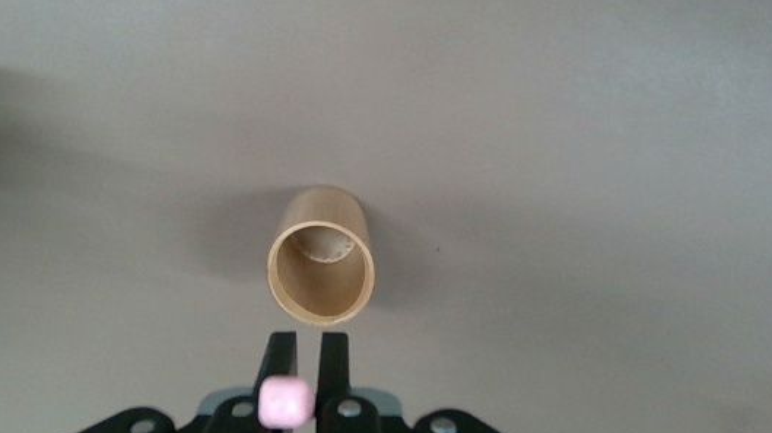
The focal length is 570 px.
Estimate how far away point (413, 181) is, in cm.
52.4
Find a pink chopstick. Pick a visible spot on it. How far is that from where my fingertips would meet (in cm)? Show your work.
Where the fingertips would meet: pixel (312, 368), depth ≈ 16.4 cm
Pink chopstick: pixel (283, 403), depth ≈ 12.0 cm
Forward = object depth - fingertip depth = 12.0 - 16.4 = -4.4 cm
Right of the fingertips ≈ -0.3 cm
Down from the fingertips ≈ -0.8 cm
Straight-line distance = √(forward² + right² + down²) = √((-4.4)² + (-0.3)² + (-0.8)²) = 4.5 cm
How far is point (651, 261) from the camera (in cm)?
54.2
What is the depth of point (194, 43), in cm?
49.9
